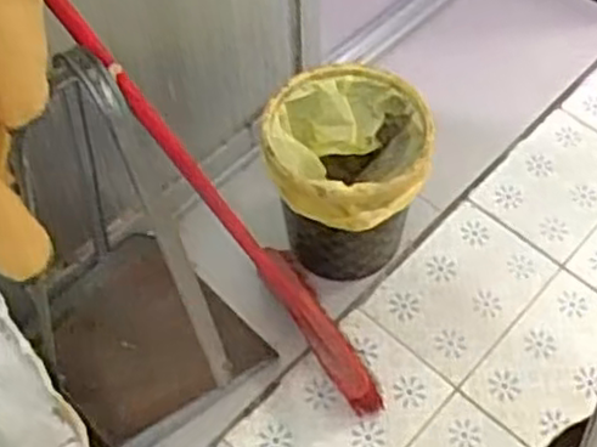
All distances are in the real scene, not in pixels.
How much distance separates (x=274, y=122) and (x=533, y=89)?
77.2cm

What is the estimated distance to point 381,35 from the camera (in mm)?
1805

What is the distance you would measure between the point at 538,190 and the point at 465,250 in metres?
0.209

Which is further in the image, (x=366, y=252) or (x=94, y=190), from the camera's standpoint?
(x=366, y=252)

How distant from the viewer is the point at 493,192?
5.188ft

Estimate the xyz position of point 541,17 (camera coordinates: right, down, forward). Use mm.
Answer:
(560, -474, 1897)

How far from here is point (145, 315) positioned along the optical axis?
1.411 metres

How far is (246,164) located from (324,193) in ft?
1.340

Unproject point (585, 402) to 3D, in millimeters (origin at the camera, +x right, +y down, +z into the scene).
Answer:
(452, 281, 1328)

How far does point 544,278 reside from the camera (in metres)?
1.480

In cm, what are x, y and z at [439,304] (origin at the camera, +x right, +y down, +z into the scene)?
(24.2, 13.7, 144.5)

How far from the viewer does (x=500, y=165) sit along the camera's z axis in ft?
5.331

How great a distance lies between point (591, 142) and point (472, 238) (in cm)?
35.1

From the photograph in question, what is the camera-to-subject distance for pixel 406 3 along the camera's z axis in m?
1.837

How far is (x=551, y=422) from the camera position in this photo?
4.314 feet

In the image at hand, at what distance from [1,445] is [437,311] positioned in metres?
0.793

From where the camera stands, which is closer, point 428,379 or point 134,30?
point 134,30

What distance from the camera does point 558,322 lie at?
1424 millimetres

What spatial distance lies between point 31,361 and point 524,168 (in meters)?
1.089

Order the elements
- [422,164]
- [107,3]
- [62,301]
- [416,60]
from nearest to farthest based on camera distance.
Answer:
[107,3] < [422,164] < [62,301] < [416,60]

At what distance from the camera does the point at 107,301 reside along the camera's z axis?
4.586 feet

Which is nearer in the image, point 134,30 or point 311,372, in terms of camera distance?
point 134,30

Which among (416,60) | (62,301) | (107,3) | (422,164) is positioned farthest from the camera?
(416,60)
